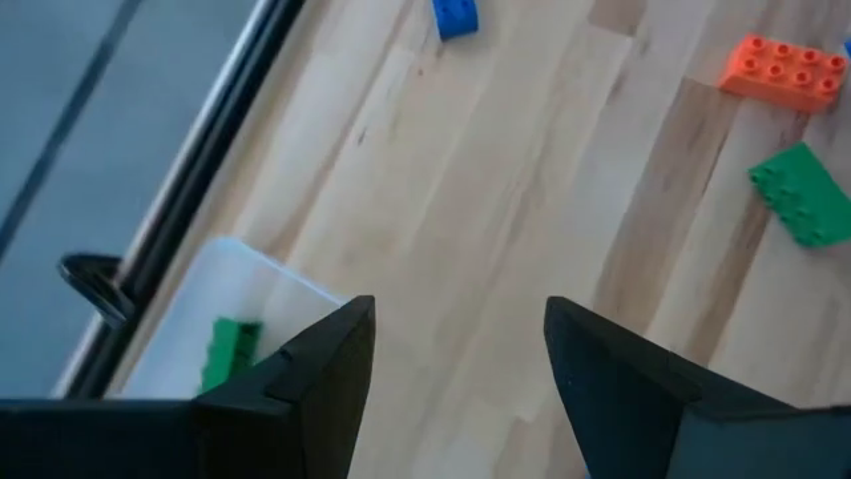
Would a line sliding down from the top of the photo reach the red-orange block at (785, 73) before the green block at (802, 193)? yes
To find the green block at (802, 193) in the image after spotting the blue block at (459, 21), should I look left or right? right
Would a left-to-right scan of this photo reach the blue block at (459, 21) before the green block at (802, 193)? yes
